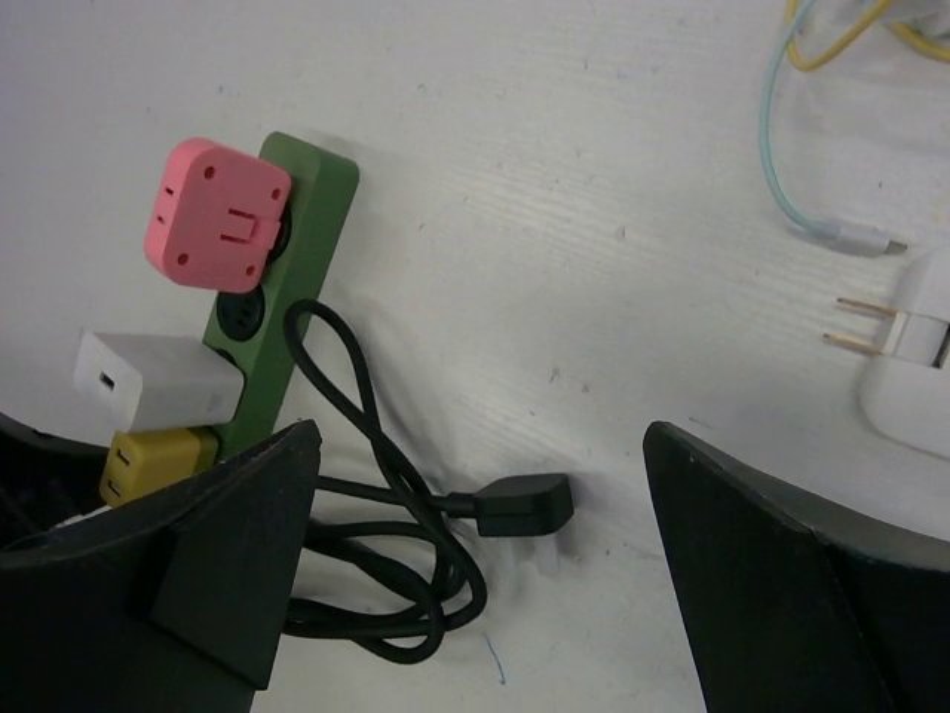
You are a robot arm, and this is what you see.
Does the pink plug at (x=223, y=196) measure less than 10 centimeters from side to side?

yes

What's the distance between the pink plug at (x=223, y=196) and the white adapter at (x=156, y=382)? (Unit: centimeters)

About 8.8 centimeters.

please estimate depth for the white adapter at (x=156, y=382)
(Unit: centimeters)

Estimated at 26.0 centimeters.

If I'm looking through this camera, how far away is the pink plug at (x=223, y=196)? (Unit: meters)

I'd say 0.253 meters.

